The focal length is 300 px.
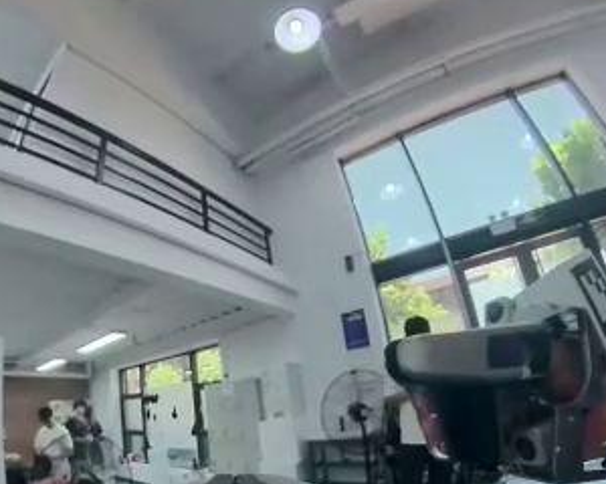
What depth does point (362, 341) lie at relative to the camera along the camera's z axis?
3.631 metres

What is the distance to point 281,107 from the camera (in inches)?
210.57

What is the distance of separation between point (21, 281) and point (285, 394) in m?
3.311

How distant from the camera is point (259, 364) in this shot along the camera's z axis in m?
4.088

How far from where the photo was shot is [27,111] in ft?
6.488

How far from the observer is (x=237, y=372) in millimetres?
4186

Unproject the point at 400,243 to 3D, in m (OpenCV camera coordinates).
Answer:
(1.294, -0.013, 4.199)

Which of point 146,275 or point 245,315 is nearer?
point 146,275

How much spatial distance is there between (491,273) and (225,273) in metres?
3.178

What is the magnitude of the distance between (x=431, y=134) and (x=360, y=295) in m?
2.679

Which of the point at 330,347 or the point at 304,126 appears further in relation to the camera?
the point at 304,126

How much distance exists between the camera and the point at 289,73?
487.5 cm

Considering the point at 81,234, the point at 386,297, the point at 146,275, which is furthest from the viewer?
the point at 386,297

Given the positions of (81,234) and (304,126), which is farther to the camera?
(304,126)

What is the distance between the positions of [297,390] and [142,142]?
11.690 ft

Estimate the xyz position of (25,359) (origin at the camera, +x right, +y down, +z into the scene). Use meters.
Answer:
(-5.029, 1.900, 3.836)

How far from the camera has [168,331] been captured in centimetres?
485.9

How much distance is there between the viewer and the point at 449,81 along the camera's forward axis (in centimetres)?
451.2

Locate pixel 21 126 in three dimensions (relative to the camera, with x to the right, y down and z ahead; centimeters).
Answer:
(-210.6, -109.2, 183.4)

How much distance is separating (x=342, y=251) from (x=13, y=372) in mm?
6412

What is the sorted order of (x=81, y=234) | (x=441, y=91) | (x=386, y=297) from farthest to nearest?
(x=441, y=91)
(x=386, y=297)
(x=81, y=234)

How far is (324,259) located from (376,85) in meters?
2.607

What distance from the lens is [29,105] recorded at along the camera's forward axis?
6.584 ft
